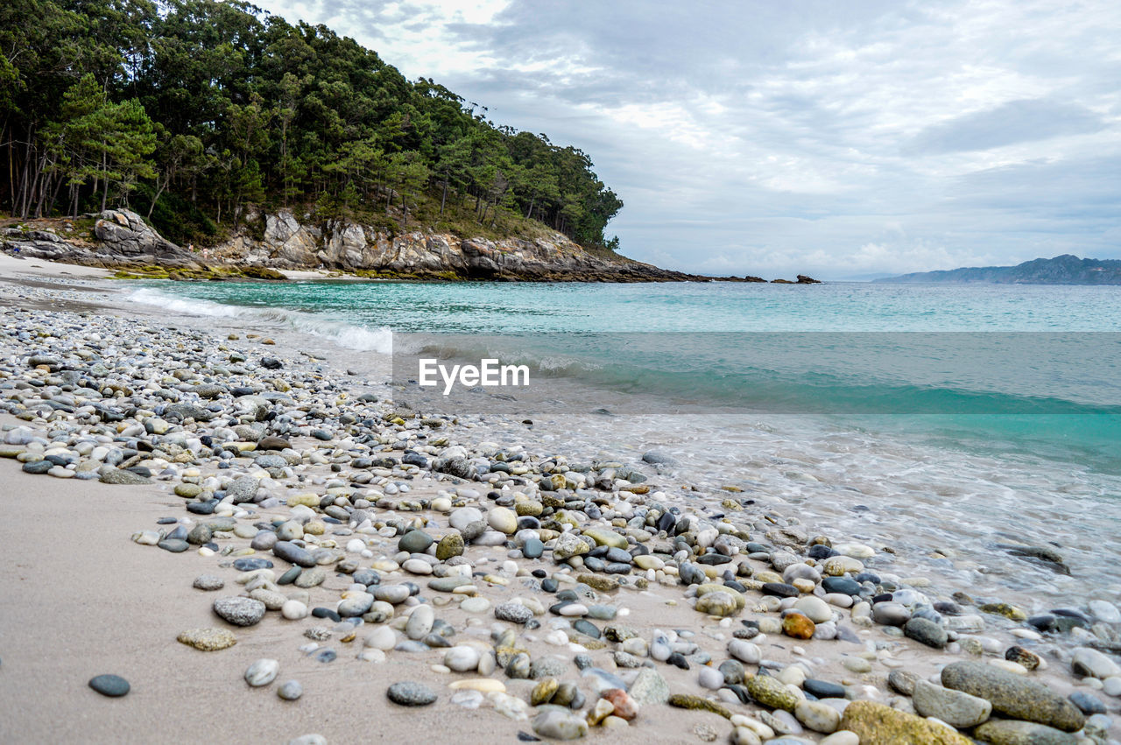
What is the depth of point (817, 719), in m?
1.973
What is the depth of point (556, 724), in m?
1.761
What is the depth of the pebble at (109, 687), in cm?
164.0
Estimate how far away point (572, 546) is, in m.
3.383
